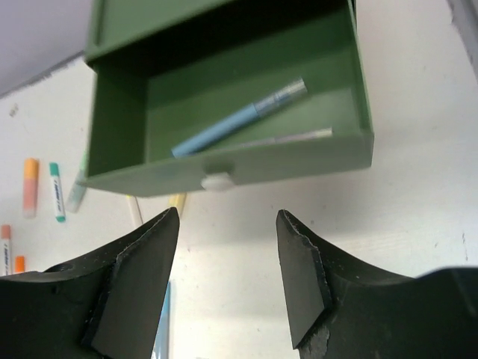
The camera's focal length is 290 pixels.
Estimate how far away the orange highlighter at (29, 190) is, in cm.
57.0
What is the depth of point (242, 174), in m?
0.188
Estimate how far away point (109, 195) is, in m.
0.476
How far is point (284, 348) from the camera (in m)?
0.312
